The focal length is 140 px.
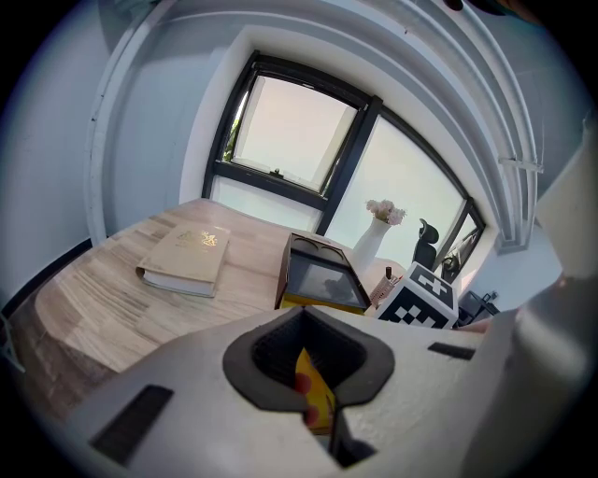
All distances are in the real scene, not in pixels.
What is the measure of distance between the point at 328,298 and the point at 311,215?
2.791ft

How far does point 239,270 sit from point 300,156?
101.6 centimetres

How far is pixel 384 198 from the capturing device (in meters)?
1.090

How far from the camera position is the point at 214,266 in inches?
10.01

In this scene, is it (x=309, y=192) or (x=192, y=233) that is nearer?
(x=192, y=233)

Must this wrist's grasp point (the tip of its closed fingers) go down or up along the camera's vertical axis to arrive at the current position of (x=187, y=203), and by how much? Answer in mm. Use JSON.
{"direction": "up", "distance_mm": 213}

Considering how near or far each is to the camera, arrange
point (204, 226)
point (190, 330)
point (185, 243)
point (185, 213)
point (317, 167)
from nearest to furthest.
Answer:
point (190, 330)
point (185, 243)
point (204, 226)
point (185, 213)
point (317, 167)

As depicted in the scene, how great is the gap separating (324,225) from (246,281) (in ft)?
2.686

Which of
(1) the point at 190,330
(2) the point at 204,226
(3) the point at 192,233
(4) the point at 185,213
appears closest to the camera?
(1) the point at 190,330

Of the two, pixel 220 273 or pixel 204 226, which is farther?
pixel 204 226

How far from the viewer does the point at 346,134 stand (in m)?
0.912

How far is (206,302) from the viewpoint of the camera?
0.744ft

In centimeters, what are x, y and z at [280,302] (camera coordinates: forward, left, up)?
(25.5, 3.7, -12.3)

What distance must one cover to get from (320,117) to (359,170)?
508 mm

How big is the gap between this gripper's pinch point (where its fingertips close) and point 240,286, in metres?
0.242

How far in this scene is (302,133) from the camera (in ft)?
3.052

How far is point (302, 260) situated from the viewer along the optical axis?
1.235 feet

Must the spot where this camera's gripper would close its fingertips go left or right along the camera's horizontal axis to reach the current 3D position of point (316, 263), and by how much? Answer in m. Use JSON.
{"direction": "right", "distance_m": 0.037}

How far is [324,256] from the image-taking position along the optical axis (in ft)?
1.365

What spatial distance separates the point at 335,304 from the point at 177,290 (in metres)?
0.320

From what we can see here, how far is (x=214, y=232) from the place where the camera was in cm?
35.5

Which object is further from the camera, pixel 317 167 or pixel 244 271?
pixel 317 167

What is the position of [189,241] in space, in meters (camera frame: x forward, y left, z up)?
(0.283, 0.261, -0.006)

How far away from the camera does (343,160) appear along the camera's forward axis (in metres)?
0.884

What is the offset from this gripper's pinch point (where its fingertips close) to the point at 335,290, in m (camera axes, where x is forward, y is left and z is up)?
(0.200, -0.075, -0.067)

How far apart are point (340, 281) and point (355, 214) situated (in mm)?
927

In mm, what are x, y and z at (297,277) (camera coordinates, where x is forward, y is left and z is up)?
(304, 5, -86)
